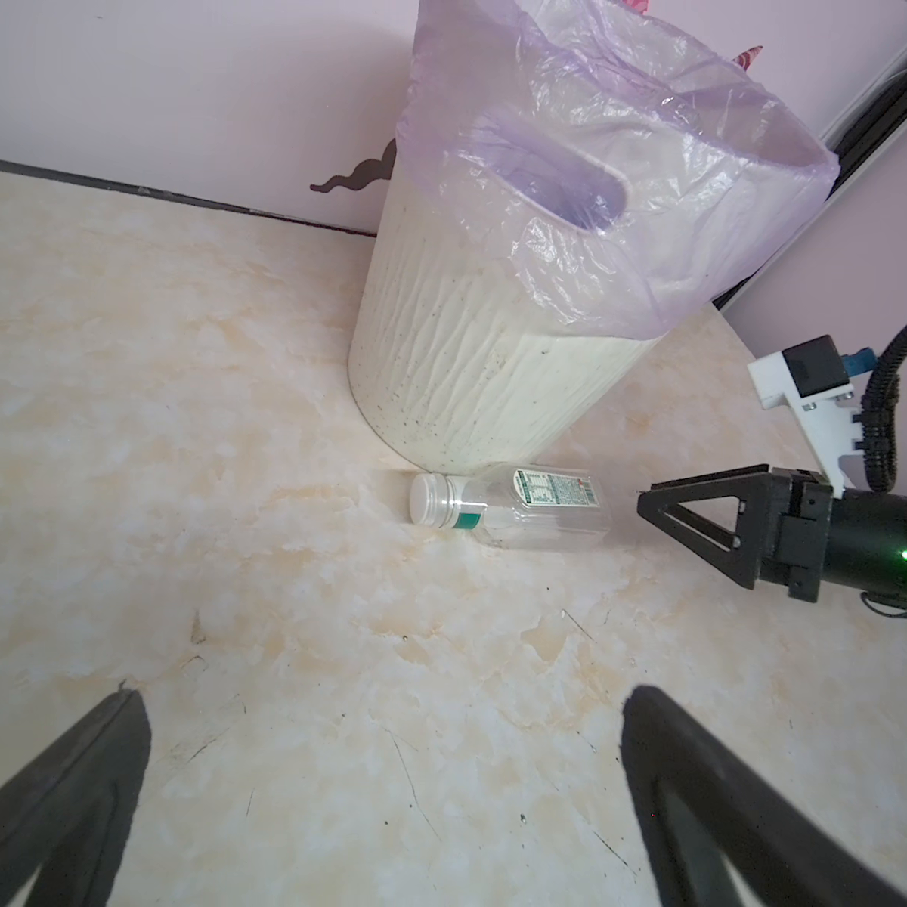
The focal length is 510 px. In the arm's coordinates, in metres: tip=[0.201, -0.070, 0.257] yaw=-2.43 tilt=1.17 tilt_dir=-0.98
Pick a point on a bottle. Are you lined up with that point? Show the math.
Bottle: at (540, 508)
Where the gripper would land if lowered vertically: (256, 831)
Error right in the image ≈ 0.188 m
Error up in the image ≈ 0.189 m
Image right, in the arm's axes = (cos(yaw), sin(yaw)) = (cos(-2.43), sin(-2.43)) = (-0.757, -0.653)
Image up, in the arm's axes = (-sin(yaw), cos(yaw)) = (0.653, -0.757)
Move = error right × image right + error up × image up = 0.188 × (-0.757, -0.653) + 0.189 × (0.653, -0.757) = (-0.019, -0.266) m
New position = tip + move = (0.201, -0.070) + (-0.019, -0.266) = (0.182, -0.336) m
Distance to move = √((-0.019)² + (-0.266)²) = 0.267 m
Lined up (within 0.02 m)? 0.267 ≥ 0.02, so no
